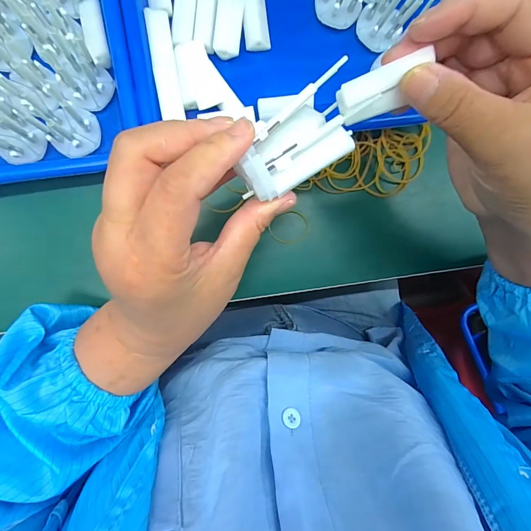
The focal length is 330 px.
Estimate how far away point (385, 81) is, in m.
0.159
